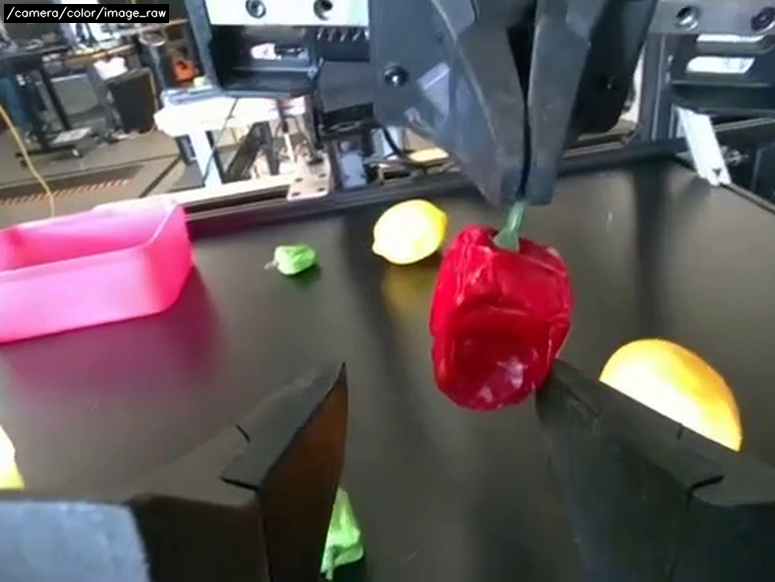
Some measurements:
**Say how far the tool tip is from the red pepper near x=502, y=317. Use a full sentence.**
The Euclidean distance from the gripper fingertips to the red pepper near x=502, y=317 is 0.02 m.

